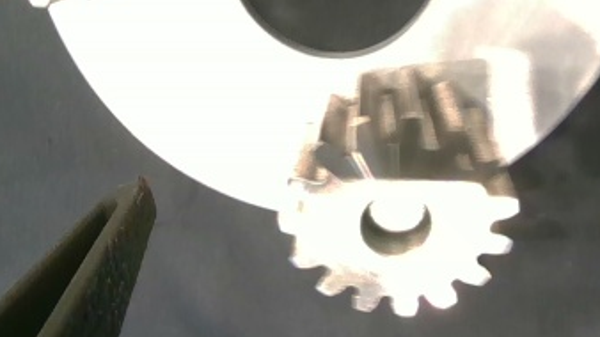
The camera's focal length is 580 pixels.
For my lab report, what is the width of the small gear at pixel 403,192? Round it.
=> about 5 cm
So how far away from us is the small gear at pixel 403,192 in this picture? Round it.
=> about 11 cm
